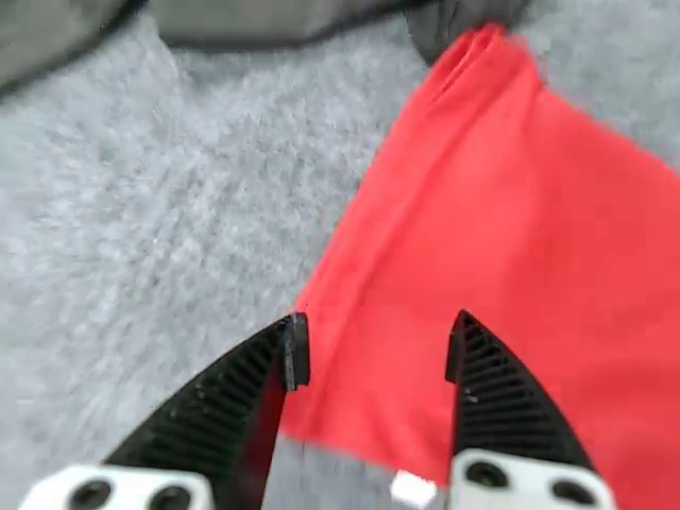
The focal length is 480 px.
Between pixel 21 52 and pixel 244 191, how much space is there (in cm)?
8.6

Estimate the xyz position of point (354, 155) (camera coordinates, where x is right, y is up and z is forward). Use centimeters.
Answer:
(1.0, 3.3, 17.1)

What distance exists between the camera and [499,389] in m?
0.10

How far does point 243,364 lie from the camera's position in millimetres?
107

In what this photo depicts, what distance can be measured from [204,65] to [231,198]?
0.04 meters

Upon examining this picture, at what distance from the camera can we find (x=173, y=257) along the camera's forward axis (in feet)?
0.57

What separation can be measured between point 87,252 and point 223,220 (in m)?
0.05

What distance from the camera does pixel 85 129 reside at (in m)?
0.17

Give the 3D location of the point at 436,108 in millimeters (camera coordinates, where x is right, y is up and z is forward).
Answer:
(37, 47, 163)

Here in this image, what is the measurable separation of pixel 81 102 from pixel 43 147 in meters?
0.02

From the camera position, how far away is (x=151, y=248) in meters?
0.17

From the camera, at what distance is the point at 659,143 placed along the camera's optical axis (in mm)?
173

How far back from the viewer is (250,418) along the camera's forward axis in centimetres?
9.2

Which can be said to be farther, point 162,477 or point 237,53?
point 237,53

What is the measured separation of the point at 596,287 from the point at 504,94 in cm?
7.1

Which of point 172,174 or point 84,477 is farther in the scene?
point 172,174

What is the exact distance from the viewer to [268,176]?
17.1cm

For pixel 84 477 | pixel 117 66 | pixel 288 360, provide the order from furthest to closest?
1. pixel 117 66
2. pixel 288 360
3. pixel 84 477

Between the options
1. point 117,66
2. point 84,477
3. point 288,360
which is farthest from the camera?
point 117,66

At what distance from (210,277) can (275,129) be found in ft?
0.19

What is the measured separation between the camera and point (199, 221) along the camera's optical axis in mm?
172

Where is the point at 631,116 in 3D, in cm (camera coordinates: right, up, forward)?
(10.8, 4.7, 17.1)

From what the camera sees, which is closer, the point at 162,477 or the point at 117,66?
the point at 162,477
